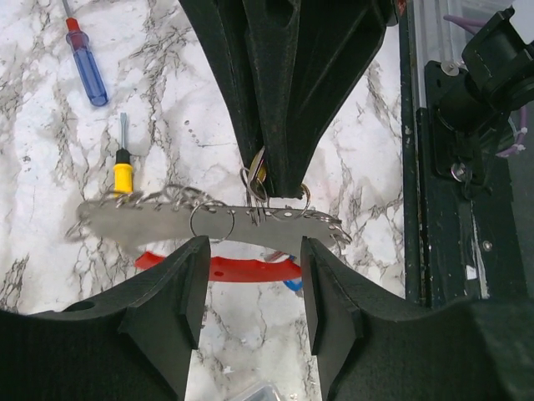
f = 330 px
- need to line the fingers up with the yellow-handled screwdriver at x=123, y=169, which way, left or right? Answer in JSON.
- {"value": "left"}
- Along the gripper's forward direction, how far do the fingertips have left to the yellow-handled screwdriver at x=123, y=169 in centimetres? Answer in JSON.
- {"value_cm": 15.7}
- How much do the fingers need to go left or right to get in line with the blue-and-red screwdriver at x=78, y=41 in centimetres? Answer in JSON. Positive means left.
- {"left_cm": 21.4}
- How far ahead of your fingertips is the blue-and-red screwdriver at x=78, y=41, counting only the way the gripper faces in centimetres? Answer in JSON.
- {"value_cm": 30.3}
